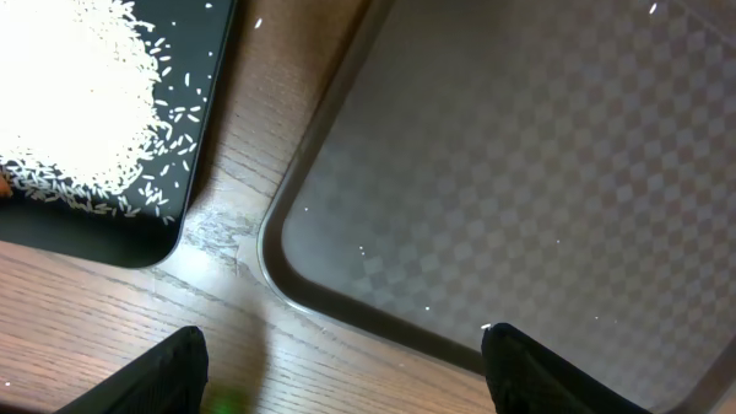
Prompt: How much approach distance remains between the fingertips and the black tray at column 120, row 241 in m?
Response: 0.128 metres

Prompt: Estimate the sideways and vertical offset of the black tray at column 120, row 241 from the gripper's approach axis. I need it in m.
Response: Left: 0.132 metres; down: 0.050 metres

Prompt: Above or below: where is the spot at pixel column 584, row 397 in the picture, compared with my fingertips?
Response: Below

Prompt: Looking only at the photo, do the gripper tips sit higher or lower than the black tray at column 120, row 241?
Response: Lower

